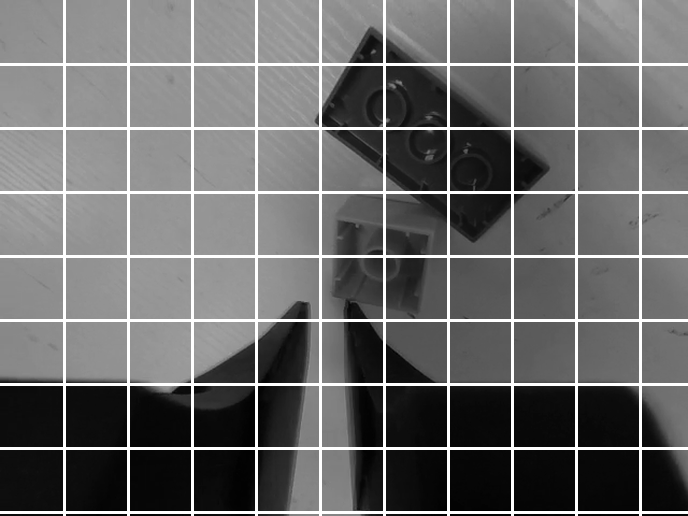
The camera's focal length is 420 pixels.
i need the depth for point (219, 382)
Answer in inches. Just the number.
3.1

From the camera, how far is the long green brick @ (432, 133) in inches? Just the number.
4.9

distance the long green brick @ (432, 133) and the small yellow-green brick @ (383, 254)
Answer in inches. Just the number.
1.6

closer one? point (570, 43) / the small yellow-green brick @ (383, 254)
point (570, 43)

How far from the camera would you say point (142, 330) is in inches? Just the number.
9.1

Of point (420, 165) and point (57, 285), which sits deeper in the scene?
point (57, 285)

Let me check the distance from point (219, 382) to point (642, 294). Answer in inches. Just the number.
5.4

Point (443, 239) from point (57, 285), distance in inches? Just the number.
8.5

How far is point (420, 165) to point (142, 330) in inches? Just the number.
7.1

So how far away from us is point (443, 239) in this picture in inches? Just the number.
5.9

